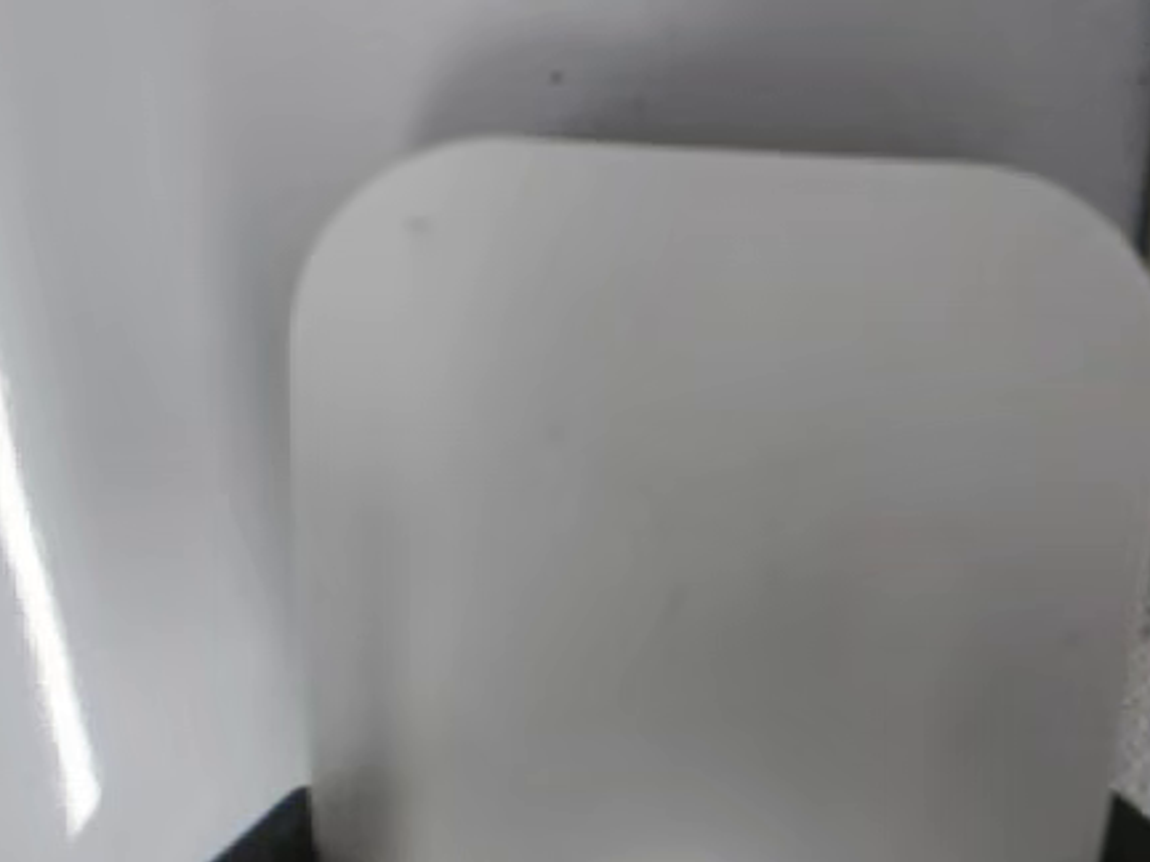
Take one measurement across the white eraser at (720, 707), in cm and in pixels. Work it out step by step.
True size ≈ 5.9 cm
Endpoints: (315, 707), (1119, 707)
Size in pixels = 1119 − 315 = 804 px
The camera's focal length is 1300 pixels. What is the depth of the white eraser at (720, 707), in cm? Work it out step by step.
Distance from the camera = focal length × true size / size in pixels = 1300 × 5.9 / 804 = 9.5 cm
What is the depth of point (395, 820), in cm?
10.0
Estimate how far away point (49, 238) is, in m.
0.120
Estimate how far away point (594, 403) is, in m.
0.089
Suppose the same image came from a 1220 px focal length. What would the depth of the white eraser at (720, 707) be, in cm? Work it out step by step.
Distance from the camera = focal length × true size / size in pixels = 1220 × 5.9 / 804 = 9.0 cm
